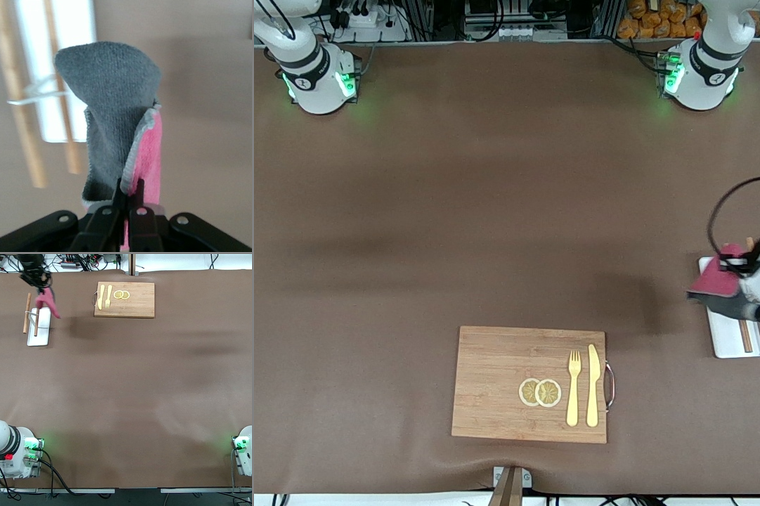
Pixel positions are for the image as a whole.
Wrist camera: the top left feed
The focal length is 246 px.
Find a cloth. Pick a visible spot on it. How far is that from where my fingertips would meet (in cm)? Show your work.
Where the fingertips would meet: pixel (130, 201), depth ~ 16.4 cm
Cloth: pixel (113, 101), depth ~ 15.1 cm
Forward = object depth - fingertip depth = 15.1 - 16.4 = -1.3 cm
Right of the fingertips ~ -0.9 cm
Down from the fingertips ~ -6.7 cm
Straight-line distance = sqrt(forward**2 + right**2 + down**2) = sqrt((-1.3)**2 + (-0.9)**2 + (-6.7)**2) = 6.9 cm
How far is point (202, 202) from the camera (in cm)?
49.3
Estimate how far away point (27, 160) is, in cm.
46.1
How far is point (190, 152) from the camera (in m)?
0.451
